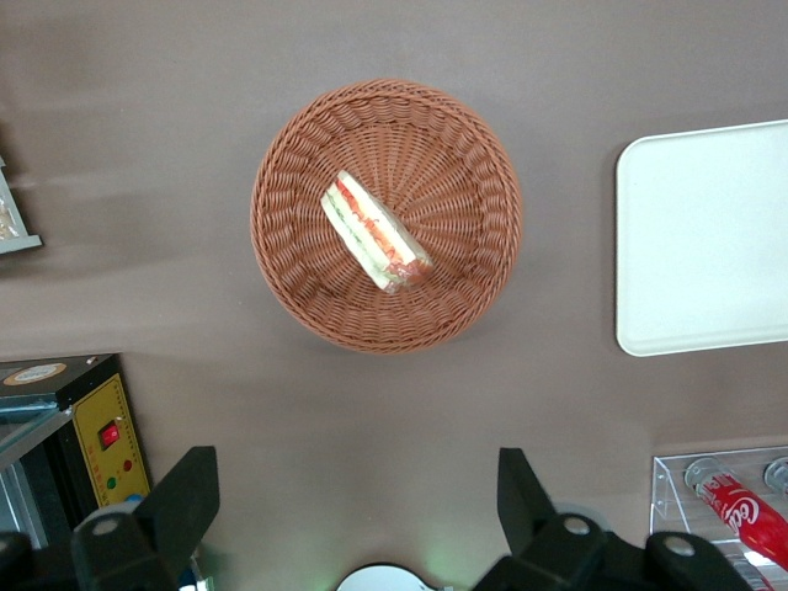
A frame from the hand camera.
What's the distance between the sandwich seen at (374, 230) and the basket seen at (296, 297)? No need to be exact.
About 13 cm

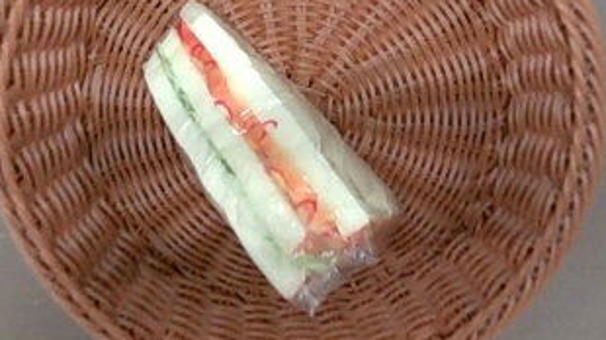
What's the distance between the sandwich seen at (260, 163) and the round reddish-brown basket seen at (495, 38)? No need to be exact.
About 15 cm

